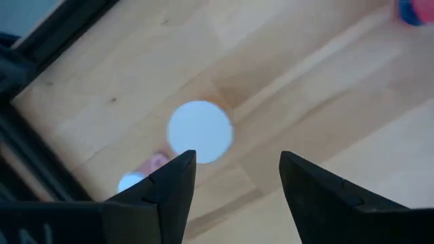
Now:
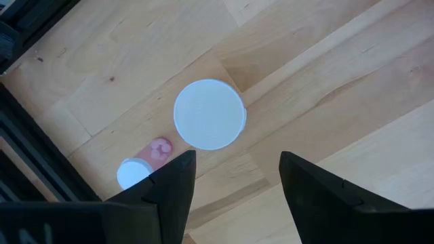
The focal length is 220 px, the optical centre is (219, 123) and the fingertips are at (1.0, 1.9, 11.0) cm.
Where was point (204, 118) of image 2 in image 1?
[195, 136]
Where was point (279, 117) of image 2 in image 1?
[266, 131]
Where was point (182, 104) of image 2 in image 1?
[176, 122]
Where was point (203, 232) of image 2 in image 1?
[199, 242]
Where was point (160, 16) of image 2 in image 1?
[157, 43]
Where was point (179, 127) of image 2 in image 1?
[174, 142]
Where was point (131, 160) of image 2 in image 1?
[132, 173]
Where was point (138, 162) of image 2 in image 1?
[139, 175]
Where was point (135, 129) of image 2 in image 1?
[136, 145]
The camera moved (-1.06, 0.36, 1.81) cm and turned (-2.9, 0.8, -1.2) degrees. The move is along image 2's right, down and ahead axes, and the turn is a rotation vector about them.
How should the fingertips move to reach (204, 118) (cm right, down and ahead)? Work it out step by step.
Same point in image 1: (195, 136)
Lens distortion: small
Corrected for the turn = (195, 136) rotated by (2.9, -0.8, 1.2) degrees = (192, 124)
Disparity in x = 192 − 204 = -12 px
Pixels from centre = 192 − 219 = -27 px
Depth = (focal length × move right − pixels from centre × move ahead) ÷ disparity = (220 × (-1.06) − (-27) × 1.81) ÷ (-12) = (-233.2 − (-48.87)) ÷ (-12) = -184.33 ÷ (-12) = 15.4 cm
Right of the camera = (x − centre x) × depth ÷ focal length = (204 − 219) × 15.4 ÷ 220 = -1.1 cm
Down from the camera = (y − centre y) × depth ÷ focal length = (118 − 123) × 15.4 ÷ 220 = -0.3 cm
From the fingertips = (right, down, depth) − fingertips = (-1.1, -0.3, 15.4) − (1.0, 1.9, 11.0) = (-2.1, -2.2, 4.4) cm
If I closed now, would that point be between the fingertips? no
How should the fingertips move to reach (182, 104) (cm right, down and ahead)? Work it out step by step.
Same point in image 1: (176, 122)
Lens distortion: small
Corrected for the turn = (176, 122) rotated by (2.9, -0.8, 1.2) degrees = (173, 110)
Disparity in x = 173 − 182 = -9 px, too small to triangulate
Depth ≈ 15.2 cm
Right of the camera = (x − centre x) × depth ÷ focal length = (182 − 219) × 15.2 ÷ 220 = -2.6 cm
Down from the camera = (y − centre y) × depth ÷ focal length = (104 − 123) × 15.2 ÷ 220 = -1.3 cm
From the fingertips = (right, down, depth) − fingertips = (-2.6, -1.3, 15.2) − (1.0, 1.9, 11.0) = (-3.6, -3.2, 4.2) cm
If I closed now, would that point be between the fingertips? no
